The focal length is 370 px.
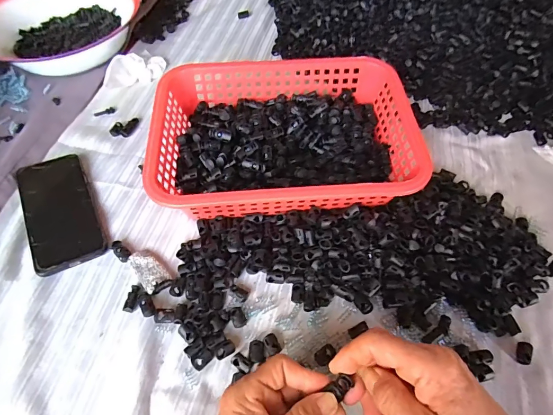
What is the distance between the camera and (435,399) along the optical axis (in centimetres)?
22.0

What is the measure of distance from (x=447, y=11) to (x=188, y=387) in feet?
1.979

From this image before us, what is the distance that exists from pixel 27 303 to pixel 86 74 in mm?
363

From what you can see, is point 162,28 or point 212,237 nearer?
point 212,237

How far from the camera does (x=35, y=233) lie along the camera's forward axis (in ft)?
1.362

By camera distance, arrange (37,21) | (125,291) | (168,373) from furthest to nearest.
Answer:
(37,21), (125,291), (168,373)

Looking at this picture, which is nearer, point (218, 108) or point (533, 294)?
point (533, 294)

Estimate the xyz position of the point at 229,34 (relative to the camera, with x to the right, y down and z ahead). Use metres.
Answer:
(-0.082, -0.302, 0.641)

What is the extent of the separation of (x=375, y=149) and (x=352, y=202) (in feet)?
0.265

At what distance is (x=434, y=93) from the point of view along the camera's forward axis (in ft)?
1.774

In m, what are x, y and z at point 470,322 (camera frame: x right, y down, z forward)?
(0.194, 0.115, 0.369)

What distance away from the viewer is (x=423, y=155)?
39.2 cm

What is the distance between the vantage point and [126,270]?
1.321ft

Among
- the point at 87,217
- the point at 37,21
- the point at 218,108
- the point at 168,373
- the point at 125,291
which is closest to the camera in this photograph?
the point at 168,373

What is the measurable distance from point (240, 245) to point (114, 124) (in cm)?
26.6

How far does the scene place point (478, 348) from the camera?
35.9 centimetres

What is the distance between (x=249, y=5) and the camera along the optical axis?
2.223 ft

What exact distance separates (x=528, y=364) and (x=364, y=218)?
0.205m

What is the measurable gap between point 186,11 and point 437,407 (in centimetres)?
70.2

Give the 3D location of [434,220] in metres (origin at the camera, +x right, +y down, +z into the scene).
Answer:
(0.173, 0.015, 0.405)

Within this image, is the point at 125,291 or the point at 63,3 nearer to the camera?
the point at 125,291

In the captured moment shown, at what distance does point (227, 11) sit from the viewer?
672 millimetres

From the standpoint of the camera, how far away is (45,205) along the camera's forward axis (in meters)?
0.438
